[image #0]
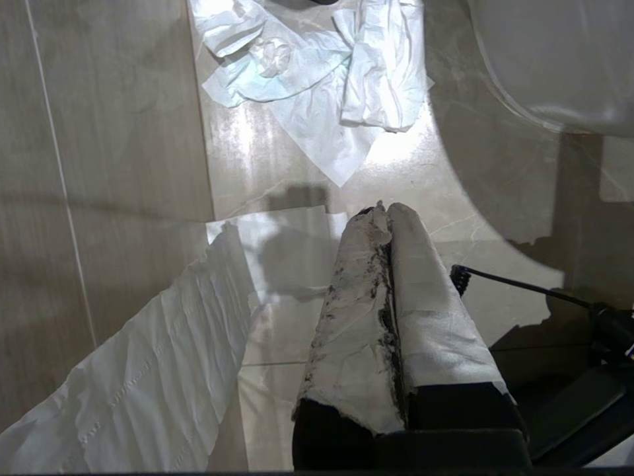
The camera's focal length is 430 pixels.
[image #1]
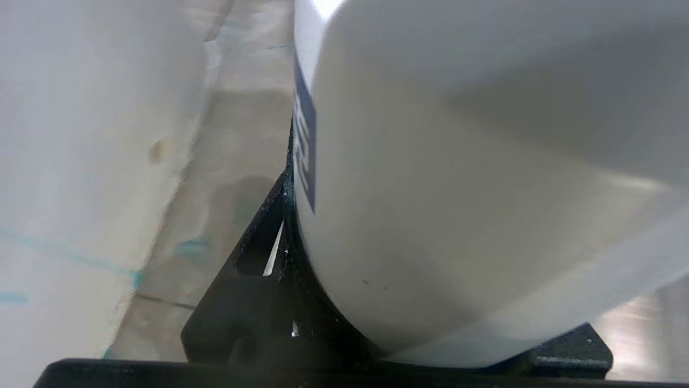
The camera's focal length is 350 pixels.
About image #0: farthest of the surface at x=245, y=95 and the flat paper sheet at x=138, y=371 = surface at x=245, y=95
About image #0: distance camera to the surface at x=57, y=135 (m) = 0.299
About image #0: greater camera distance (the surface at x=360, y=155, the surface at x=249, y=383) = surface at x=249, y=383
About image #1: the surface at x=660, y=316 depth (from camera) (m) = 0.209
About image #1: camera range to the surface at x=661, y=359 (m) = 0.200
